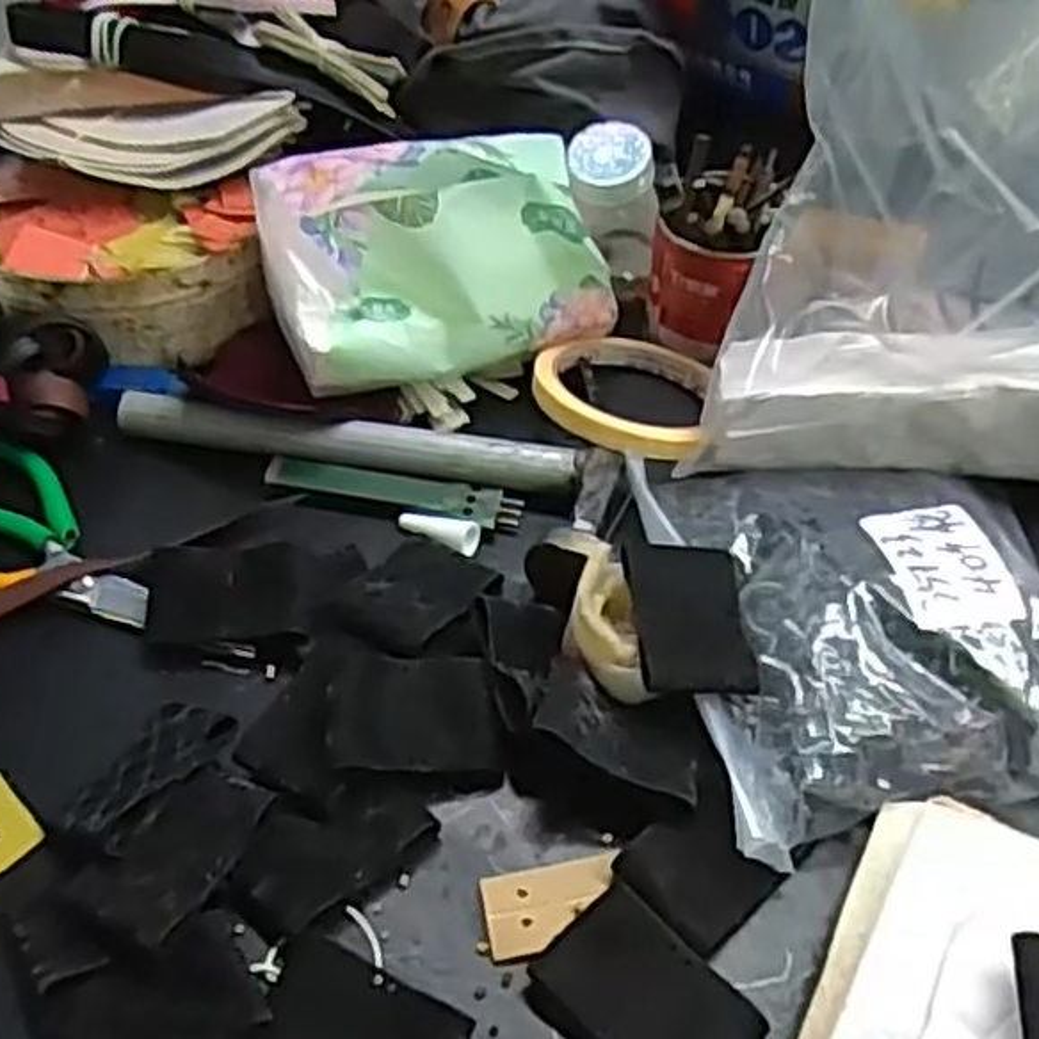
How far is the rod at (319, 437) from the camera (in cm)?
48.4
